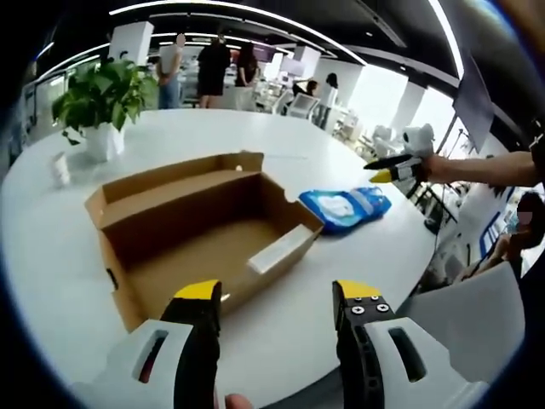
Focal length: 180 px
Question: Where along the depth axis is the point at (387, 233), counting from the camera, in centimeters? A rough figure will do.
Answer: Roughly 46 centimeters

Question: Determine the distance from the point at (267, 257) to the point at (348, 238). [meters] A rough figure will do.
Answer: Roughly 0.25 meters

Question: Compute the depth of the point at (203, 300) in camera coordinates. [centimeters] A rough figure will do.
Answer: Roughly 8 centimeters

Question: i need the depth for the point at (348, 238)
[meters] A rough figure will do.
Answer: Roughly 0.40 meters

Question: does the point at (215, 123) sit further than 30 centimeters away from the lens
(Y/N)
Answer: Y

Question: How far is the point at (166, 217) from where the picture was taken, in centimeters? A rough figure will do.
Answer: Roughly 23 centimeters

